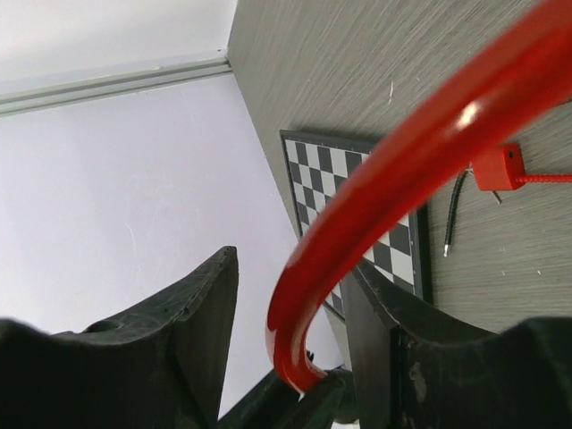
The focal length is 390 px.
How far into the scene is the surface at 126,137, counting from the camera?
Approx. 0.812 metres.

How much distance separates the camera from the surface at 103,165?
Approx. 0.787 metres.

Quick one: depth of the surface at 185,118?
Approx. 0.857 metres.

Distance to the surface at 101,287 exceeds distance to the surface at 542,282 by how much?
Approx. 0.442 metres.

